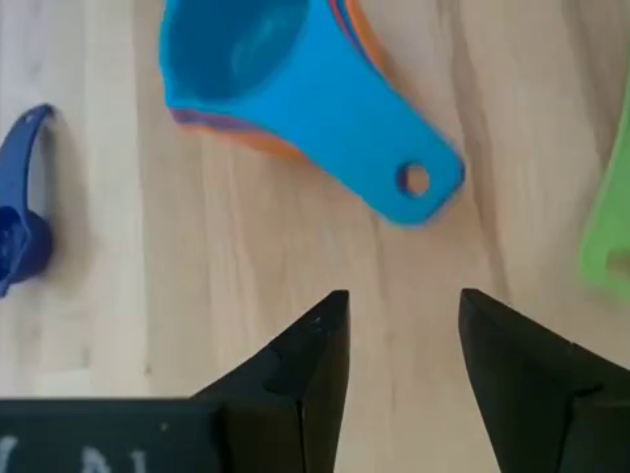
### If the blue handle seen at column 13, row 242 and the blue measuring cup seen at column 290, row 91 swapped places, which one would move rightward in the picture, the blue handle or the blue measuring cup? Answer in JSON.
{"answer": "the blue handle"}

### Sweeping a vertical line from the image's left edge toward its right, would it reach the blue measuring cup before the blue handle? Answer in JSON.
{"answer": "no"}

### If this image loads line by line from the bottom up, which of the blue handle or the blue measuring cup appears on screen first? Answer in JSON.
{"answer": "the blue handle"}

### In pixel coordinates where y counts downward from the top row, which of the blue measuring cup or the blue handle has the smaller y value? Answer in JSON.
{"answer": "the blue measuring cup"}

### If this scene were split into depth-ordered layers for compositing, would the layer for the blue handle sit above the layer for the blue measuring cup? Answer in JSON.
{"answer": "no"}

